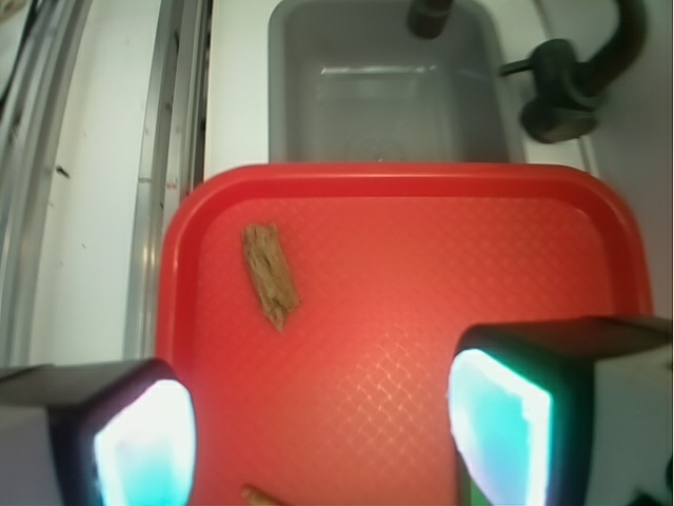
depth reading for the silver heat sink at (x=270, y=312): No silver heat sink visible
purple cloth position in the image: Purple cloth not found
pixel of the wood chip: (x=271, y=274)
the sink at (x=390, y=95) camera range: 27.5 centimetres
